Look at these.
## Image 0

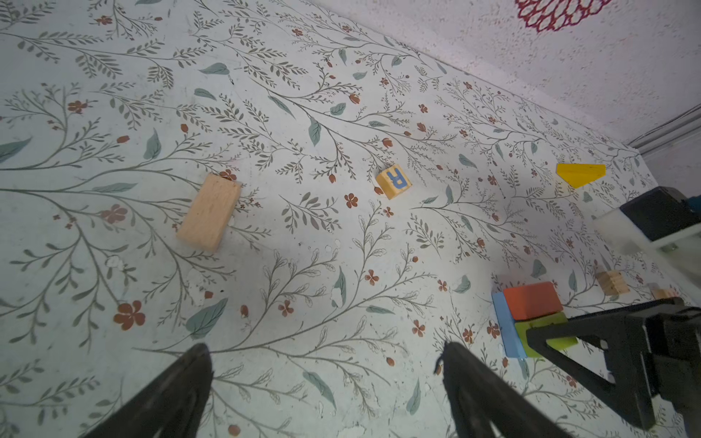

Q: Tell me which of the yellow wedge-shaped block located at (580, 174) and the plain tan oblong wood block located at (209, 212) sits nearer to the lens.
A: The plain tan oblong wood block
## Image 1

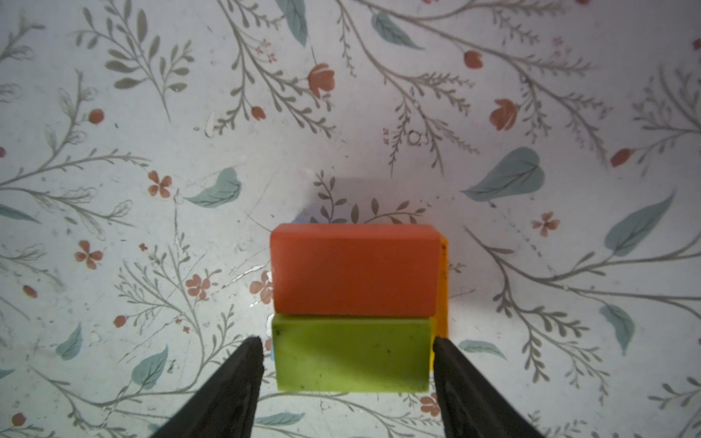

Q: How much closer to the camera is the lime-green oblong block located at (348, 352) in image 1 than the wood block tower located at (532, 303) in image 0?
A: 16.0 cm
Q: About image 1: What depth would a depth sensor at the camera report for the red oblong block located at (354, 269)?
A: Roughly 8.6 cm
